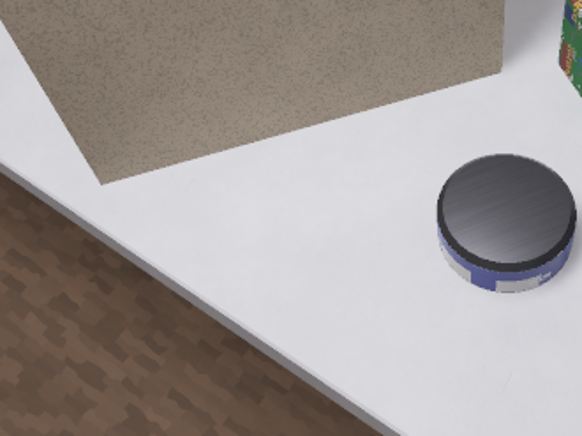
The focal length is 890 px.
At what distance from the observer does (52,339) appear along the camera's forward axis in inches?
56.32

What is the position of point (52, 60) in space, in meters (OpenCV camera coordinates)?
(-0.142, -0.094, 0.534)

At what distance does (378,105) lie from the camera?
638 millimetres

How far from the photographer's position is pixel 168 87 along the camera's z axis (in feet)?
1.89

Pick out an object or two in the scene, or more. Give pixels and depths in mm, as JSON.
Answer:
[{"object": "can", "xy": [507, 223], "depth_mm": 535}]

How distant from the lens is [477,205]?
1.787ft

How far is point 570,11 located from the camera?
576 millimetres

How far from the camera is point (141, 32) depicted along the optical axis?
531mm

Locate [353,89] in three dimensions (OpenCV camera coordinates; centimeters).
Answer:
(4.4, -9.0, 61.7)

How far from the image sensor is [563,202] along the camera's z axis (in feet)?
1.76

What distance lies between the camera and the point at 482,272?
0.53 m
